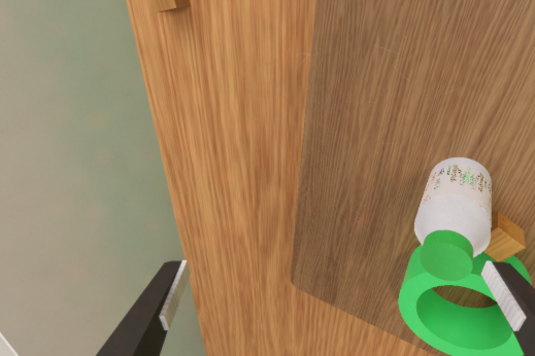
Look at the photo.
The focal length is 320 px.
> I need to know whether the block at (504, 238) is less than 10 inches from the hand's fingertips. Return a boolean.
true
> Advance the TCP 10 inches along its approach direction: would it remain short of the spot at (316, 223)? Return a boolean.
false
> How much approach distance remains between the fingertips and the roll of tape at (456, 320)?
4.8 inches along the approach axis.
